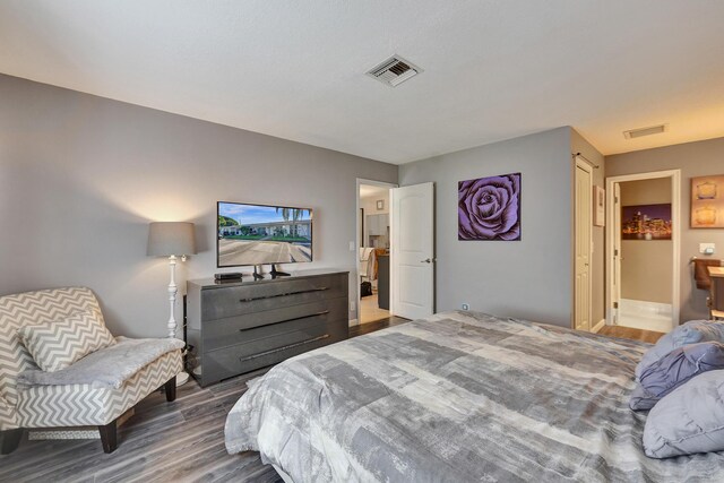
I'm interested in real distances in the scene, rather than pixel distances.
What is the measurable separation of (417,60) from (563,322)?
117 inches

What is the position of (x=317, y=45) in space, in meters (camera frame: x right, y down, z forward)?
(-0.28, -1.22, 1.93)

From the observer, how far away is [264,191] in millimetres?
3559

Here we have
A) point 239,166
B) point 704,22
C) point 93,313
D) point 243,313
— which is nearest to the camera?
point 704,22

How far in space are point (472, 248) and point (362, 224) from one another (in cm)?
436

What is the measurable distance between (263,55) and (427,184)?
297 cm

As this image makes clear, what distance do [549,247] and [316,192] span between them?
9.24 feet

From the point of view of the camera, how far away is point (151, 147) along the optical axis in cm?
283

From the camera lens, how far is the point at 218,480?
1.62 meters

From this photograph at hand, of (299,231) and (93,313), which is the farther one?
(299,231)

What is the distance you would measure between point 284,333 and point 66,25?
8.81 ft

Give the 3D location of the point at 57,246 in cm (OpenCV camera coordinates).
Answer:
(-237, 4, 240)

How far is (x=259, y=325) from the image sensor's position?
9.60ft

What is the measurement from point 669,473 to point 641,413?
1.16 ft

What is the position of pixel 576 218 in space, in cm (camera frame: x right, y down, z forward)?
(234, -25, 338)

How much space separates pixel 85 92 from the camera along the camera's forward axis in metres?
2.52

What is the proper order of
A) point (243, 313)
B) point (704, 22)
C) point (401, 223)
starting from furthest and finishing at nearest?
point (401, 223), point (243, 313), point (704, 22)

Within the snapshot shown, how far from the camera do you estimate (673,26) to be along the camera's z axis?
1.75 m

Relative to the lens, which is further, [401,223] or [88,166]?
[401,223]

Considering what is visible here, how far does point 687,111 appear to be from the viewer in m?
2.88

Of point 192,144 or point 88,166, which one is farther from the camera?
point 192,144

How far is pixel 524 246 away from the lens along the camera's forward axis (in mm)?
3605

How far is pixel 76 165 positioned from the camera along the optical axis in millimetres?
2486
